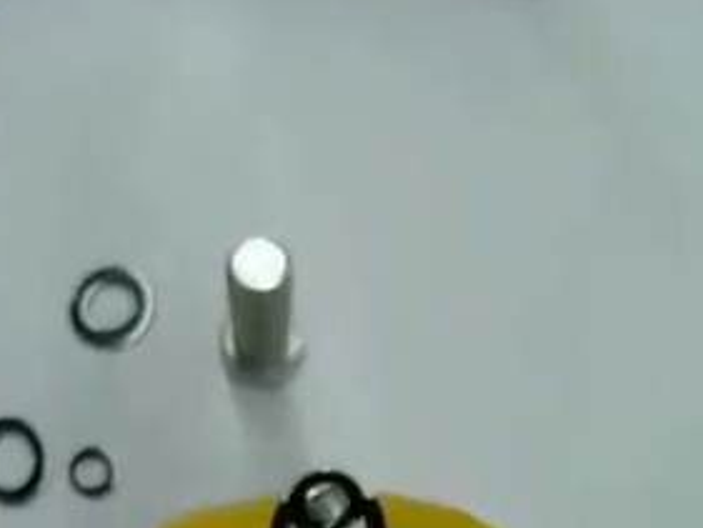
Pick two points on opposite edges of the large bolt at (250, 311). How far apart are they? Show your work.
Real size: about 1.9 cm
Endpoints: (228, 311), (291, 311)
Size in the image = 291 - 228 = 63 px
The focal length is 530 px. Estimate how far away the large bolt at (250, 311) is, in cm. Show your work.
Depth = focal length * real size / size in the image = 530 * 1.9 / 63 = 16.0 cm
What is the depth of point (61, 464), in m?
0.174
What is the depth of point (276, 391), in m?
0.196
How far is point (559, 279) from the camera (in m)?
0.229
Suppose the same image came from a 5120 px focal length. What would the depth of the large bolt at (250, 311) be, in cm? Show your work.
Depth = focal length * real size / size in the image = 5120 * 1.9 / 63 = 154.4 cm
